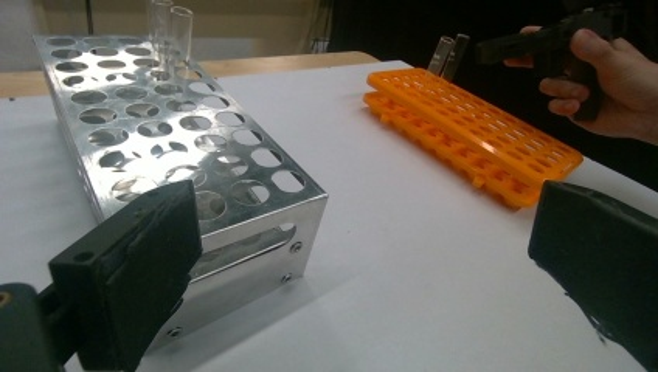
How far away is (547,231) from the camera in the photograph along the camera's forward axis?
0.283ft

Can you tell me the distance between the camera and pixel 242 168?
0.603ft

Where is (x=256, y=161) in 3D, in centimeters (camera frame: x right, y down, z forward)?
(-4.1, -1.4, 19.1)

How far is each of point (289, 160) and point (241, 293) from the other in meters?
0.081

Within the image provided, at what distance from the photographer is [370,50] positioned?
1521 millimetres

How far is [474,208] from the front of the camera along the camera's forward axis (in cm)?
33.5

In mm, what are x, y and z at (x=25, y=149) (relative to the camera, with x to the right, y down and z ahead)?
(-237, -29, 261)

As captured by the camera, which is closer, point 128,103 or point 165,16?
point 128,103

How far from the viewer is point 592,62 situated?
32.5 centimetres

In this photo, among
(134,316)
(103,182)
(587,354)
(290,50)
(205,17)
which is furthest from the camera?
(290,50)

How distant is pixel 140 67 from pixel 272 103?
0.589 feet

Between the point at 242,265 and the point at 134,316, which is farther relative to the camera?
the point at 242,265

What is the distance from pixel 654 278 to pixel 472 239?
0.804 ft

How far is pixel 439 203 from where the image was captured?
32.8cm

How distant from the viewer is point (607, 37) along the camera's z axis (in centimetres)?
31.9

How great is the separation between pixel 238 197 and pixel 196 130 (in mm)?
62

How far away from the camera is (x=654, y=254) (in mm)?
63
